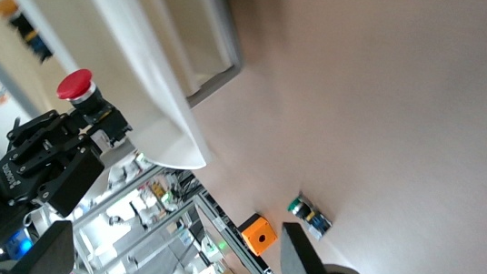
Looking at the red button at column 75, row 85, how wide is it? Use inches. Probably around 1.6in.
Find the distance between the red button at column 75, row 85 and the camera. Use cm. About 37.2cm from the camera.
